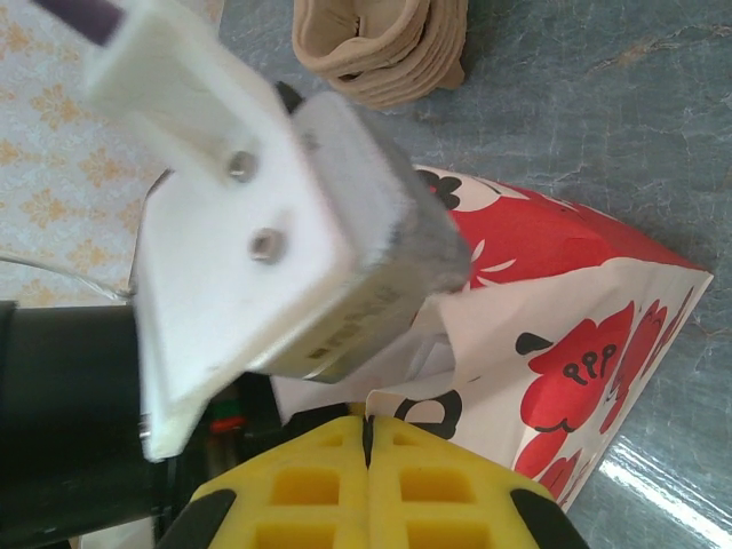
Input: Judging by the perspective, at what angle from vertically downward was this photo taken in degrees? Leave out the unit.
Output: 42
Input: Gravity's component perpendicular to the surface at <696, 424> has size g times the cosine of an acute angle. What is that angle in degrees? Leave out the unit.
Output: 0
